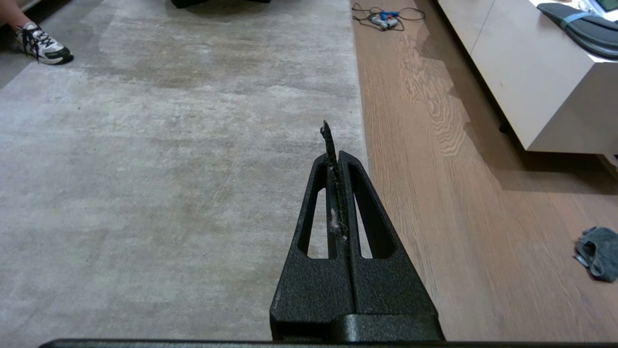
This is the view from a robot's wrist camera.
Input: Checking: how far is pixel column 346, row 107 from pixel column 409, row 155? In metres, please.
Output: roughly 0.319 m
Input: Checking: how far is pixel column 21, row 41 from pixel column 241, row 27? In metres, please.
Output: roughly 0.928 m
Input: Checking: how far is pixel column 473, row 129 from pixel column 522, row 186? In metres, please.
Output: roughly 0.282 m
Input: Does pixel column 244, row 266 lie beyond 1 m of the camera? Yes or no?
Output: no
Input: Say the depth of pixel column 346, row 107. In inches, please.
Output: roughly 47.8 in
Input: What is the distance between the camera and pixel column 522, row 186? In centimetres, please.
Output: roughly 99.2 cm
